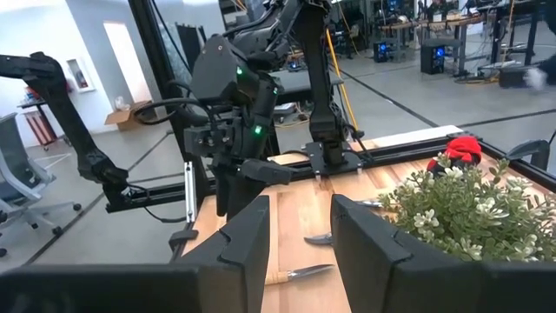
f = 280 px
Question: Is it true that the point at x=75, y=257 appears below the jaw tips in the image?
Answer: Yes.

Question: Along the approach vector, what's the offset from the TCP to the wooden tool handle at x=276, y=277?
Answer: The axial distance from the jaws to the wooden tool handle at x=276, y=277 is 27 cm.

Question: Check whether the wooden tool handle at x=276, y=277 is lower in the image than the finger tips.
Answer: Yes.

